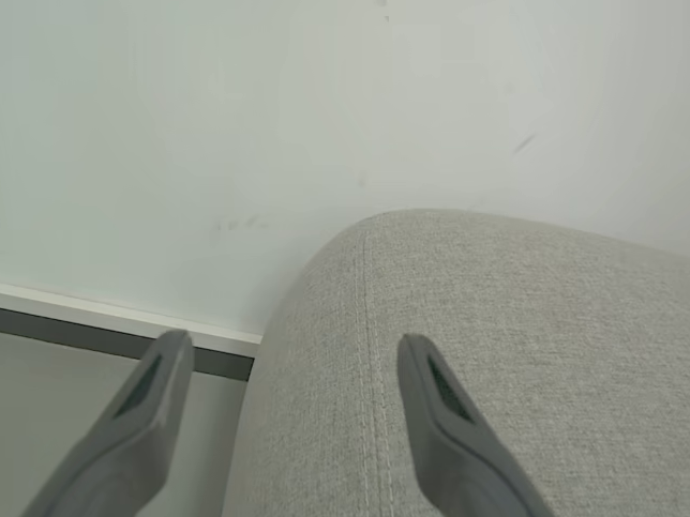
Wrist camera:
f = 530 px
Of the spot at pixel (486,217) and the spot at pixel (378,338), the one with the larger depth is the spot at pixel (486,217).
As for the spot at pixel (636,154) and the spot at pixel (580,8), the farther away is the spot at pixel (636,154).
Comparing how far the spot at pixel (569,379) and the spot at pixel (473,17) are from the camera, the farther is the spot at pixel (473,17).
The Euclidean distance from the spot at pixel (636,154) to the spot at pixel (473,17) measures 184mm.
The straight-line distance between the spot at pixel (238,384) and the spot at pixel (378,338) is 393mm.
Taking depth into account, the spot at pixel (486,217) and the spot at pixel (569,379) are 151mm apart.
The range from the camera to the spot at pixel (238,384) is 585mm.
